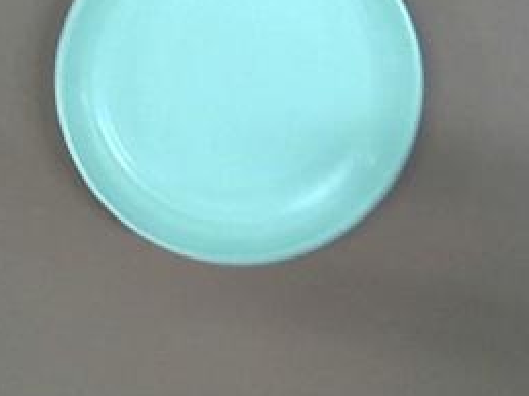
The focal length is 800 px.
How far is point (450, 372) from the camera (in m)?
0.51
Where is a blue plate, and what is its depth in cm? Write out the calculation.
Location: (240, 52)
Opposite edges: (56, 83), (421, 83)
Size in pixels = 421 - 56 = 365 px
Real size ≈ 19.8 cm
Distance = focal length · real size / size in pixels = 800 · 19.8 / 365 = 43.4 cm
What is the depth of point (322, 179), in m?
0.47
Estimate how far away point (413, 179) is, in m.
0.47
